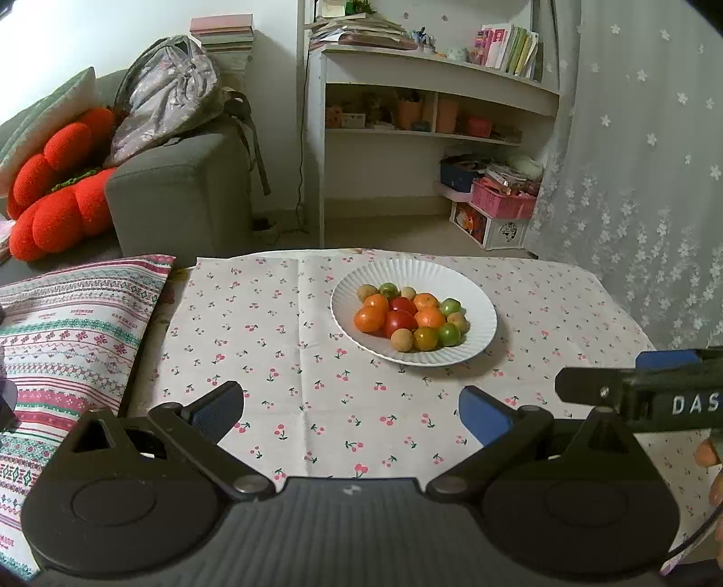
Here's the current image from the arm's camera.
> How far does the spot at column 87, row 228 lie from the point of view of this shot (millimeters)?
472 mm.
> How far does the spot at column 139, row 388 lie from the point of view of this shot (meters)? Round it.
0.34 m.
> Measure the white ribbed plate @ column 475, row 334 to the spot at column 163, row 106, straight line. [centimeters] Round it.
78 cm.
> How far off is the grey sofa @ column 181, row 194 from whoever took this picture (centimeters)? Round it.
46 cm.
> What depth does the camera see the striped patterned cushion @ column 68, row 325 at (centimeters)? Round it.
31 cm.
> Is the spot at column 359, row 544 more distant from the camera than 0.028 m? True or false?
True.
